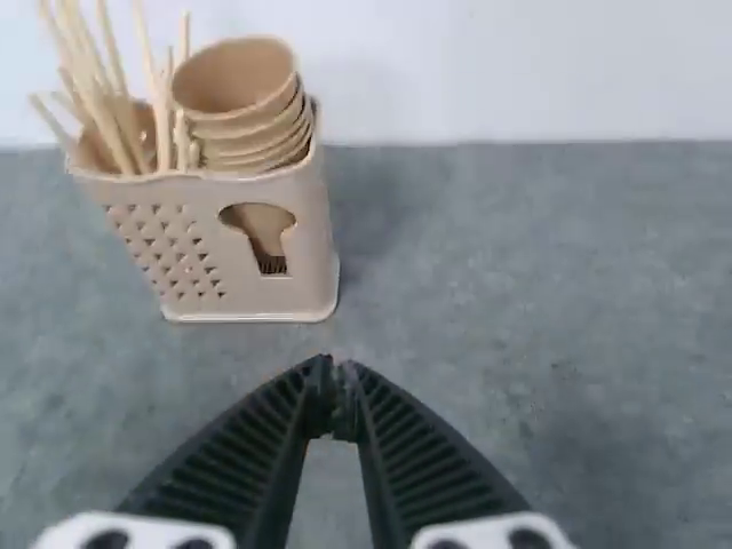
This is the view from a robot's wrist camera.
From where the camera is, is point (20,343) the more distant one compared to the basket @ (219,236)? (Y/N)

Y

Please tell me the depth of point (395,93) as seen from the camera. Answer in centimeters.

Its depth is about 51.2 centimeters.

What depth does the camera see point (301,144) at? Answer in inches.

It's roughly 11.7 inches from the lens.

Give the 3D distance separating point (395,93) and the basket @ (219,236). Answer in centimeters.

About 26.3 centimeters, straight-line.

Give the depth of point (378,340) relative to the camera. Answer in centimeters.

Somewhere near 40.2 centimeters.

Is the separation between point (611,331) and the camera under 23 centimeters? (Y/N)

N

